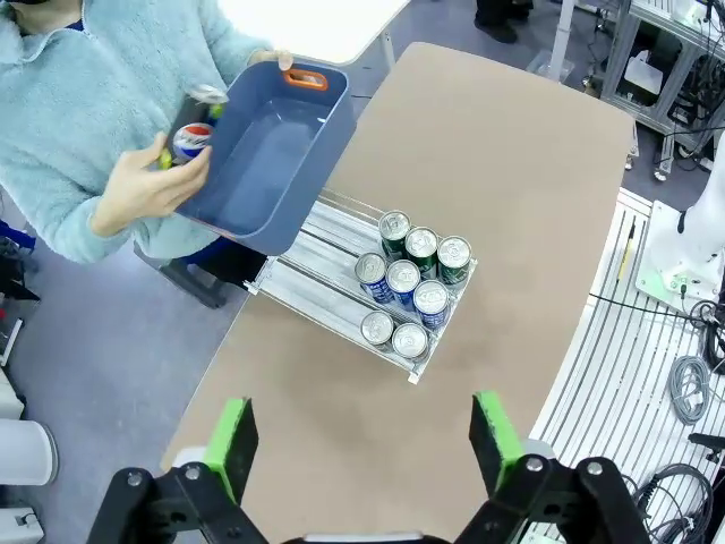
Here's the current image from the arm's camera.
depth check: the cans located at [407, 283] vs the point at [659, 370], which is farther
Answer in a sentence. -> The point at [659, 370] is deeper.
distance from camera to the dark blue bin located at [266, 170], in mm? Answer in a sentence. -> It's roughly 611 mm from the lens.
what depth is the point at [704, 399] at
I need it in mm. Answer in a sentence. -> It's about 649 mm away.
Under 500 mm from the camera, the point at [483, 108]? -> no
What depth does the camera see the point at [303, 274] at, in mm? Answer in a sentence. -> The depth is 791 mm.
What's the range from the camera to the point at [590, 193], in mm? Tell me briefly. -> Approximately 733 mm.
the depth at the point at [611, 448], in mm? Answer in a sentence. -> Its depth is about 694 mm.
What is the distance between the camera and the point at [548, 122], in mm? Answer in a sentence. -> It's 797 mm away.
